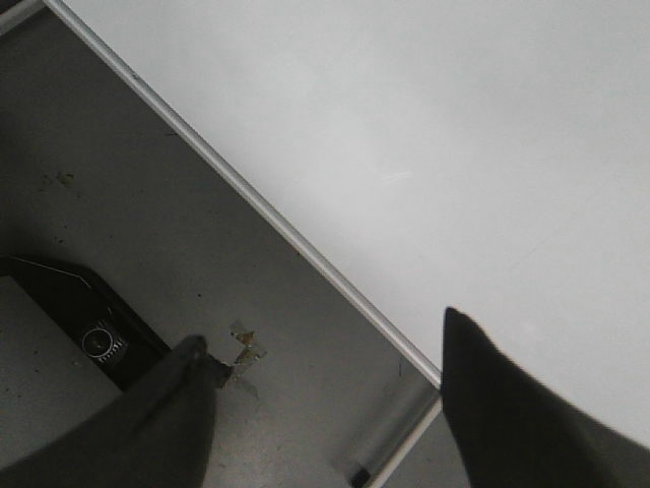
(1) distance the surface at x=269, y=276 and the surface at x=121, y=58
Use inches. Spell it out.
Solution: twenty-five inches
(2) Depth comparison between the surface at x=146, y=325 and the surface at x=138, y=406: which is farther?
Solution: the surface at x=146, y=325
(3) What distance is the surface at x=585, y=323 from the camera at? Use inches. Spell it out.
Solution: fourteen inches
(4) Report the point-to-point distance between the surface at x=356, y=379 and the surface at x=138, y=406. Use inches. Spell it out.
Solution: thirty-nine inches
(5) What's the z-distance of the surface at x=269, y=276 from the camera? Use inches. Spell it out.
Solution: forty-one inches
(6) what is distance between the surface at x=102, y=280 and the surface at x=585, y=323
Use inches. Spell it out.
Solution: thirty-four inches
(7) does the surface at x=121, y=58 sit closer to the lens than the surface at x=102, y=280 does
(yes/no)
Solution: yes
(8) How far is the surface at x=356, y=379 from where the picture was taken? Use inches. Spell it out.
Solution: forty-one inches
